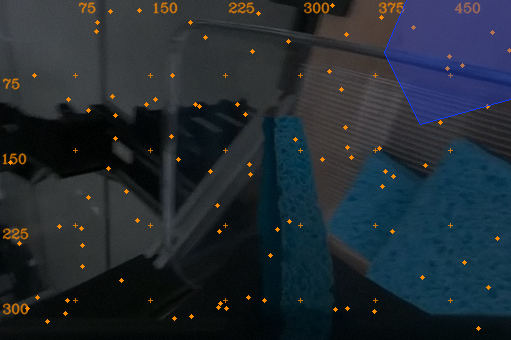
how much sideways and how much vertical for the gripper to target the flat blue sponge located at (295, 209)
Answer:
I'd say 0.00m to the right and 0.02m up.
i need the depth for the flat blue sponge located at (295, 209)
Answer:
Approximately 0.08m.
